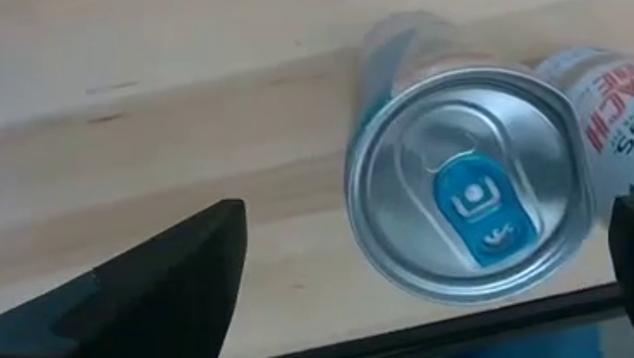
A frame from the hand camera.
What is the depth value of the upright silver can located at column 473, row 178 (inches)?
Its depth is about 4.5 in.
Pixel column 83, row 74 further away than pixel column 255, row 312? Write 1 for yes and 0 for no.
0
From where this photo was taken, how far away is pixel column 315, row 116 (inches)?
It's roughly 9.7 in from the lens.
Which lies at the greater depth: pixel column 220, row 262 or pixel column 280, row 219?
Probably pixel column 280, row 219.
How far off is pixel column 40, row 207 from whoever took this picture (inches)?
Estimated at 10.6 in.
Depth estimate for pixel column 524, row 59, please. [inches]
About 9.1 in from the camera.
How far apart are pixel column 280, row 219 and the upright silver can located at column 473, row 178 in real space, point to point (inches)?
I'd say 6.3 in.
